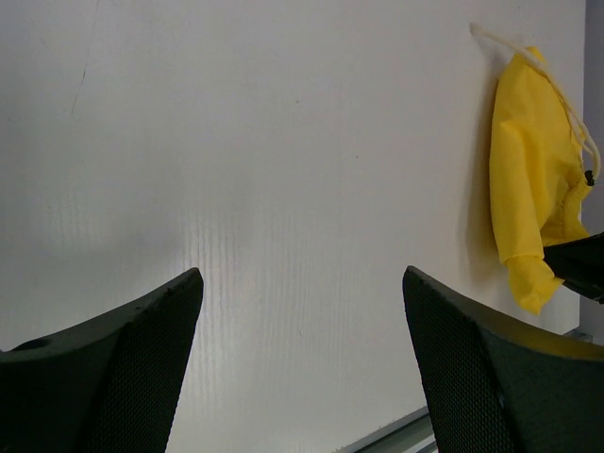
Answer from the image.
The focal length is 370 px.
Along the optical axis, point column 595, row 82 is offset behind the yellow shorts at column 533, row 179 by 0.281 m.
For point column 327, row 331 versus point column 437, row 144, the deeper object is point column 437, row 144.
The camera is separated from point column 553, row 254 by 0.432 m.
Straight-line distance, the yellow shorts at column 533, row 179 to point column 595, row 82: 0.473 m.
The camera is separated from point column 123, row 204 by 0.182 m.
Relative to the camera, point column 163, row 233 sits at a depth of 0.195 m.
Relative to the camera, point column 347, row 270 sits at a depth of 0.282 m.
